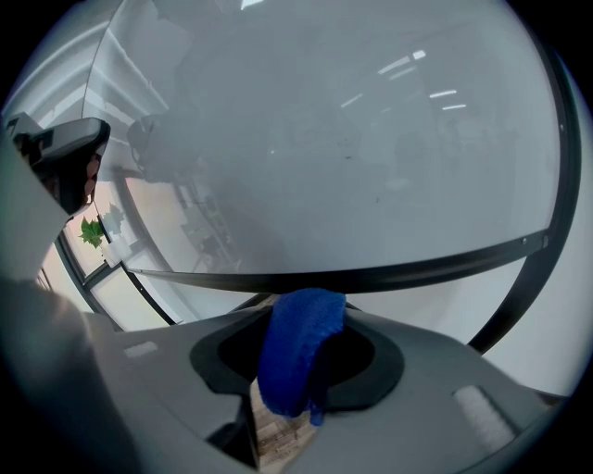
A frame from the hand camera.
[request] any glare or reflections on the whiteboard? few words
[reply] Yes, ceiling lights reflecting
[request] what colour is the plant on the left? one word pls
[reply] Green
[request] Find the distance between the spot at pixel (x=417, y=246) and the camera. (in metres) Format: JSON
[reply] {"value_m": 0.065}
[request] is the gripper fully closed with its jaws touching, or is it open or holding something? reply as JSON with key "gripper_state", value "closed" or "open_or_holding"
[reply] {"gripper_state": "open_or_holding"}
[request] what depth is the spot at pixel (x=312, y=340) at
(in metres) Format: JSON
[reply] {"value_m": 0.063}
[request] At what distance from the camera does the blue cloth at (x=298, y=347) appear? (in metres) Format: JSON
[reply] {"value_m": 0.062}
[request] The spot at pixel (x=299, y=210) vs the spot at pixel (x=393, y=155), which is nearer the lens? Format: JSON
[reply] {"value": "spot at pixel (x=393, y=155)"}
